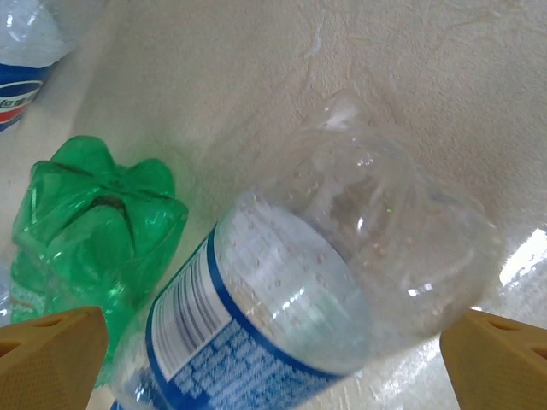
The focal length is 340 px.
Is the spot at pixel [170, 148] further back in the scene than the spot at pixel [107, 291]? Return a boolean.
True
What's the camera's distance to the spot at pixel [97, 223]? No need to be exact.
5 inches or so.
distance from the spot at pixel [542, 269] to the spot at pixel [450, 231]? No need to be exact.
Around 1 inch.
How far does the spot at pixel [382, 67] sit from the spot at pixel [107, 291]? No need to be exact.
5 inches or so.
Depth of the spot at pixel [450, 231] from the viewer? No need to be exact.
Close to 4 inches.
Quick one: depth of the spot at pixel [382, 67]? No need to be exact.
The spot at pixel [382, 67] sits about 4 inches away.
Tell me the distance from the camera to the spot at pixel [325, 26]. No need to be exact.
The spot at pixel [325, 26] sits about 4 inches away.
